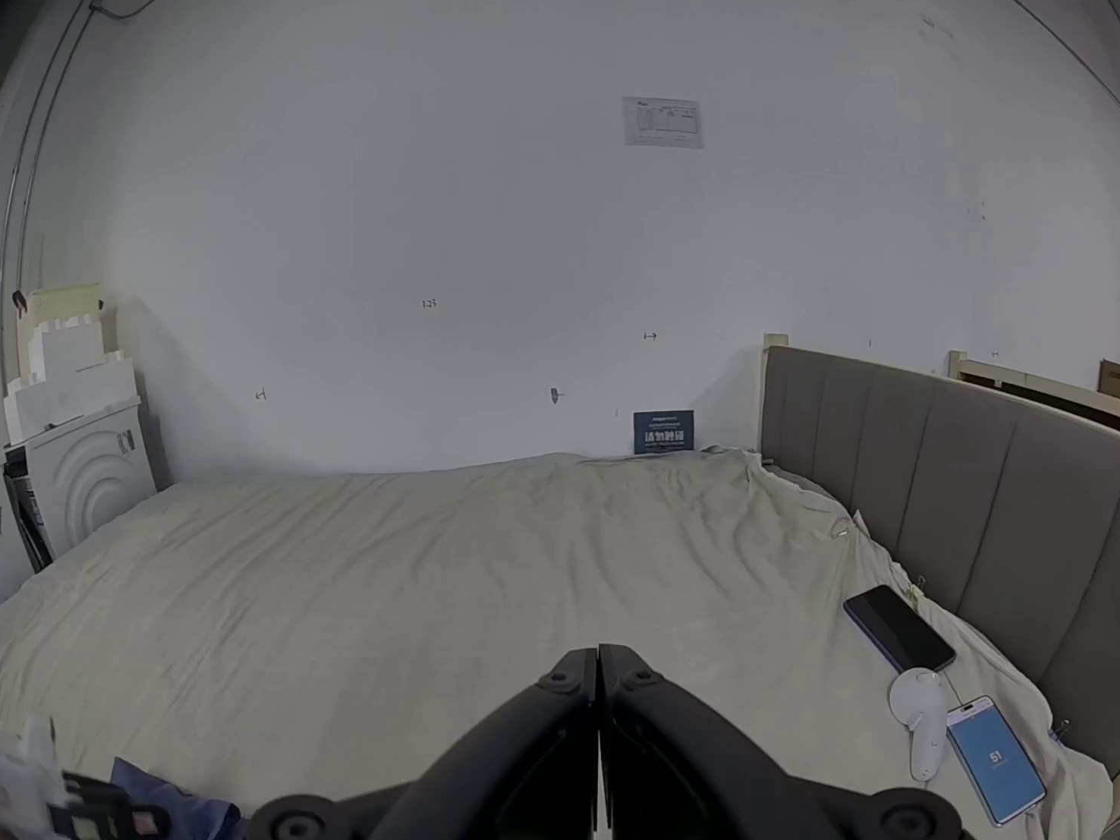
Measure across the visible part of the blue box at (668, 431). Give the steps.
Actual size ≈ 17.4 cm
Endpoints: (634, 433), (693, 430)
Apparent size = √((693 - 634)² + (433 - 430)²) = 59 px
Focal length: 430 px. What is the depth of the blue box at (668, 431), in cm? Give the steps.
Depth = focal length × actual size / apparent size = 430 × 17.4 / 59 = 126.8 cm
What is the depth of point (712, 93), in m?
0.935
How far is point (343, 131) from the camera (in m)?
0.873
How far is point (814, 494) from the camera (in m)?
0.763
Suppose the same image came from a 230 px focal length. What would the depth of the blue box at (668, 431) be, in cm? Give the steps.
Depth = focal length × actual size / apparent size = 230 × 17.4 / 59 = 67.8 cm
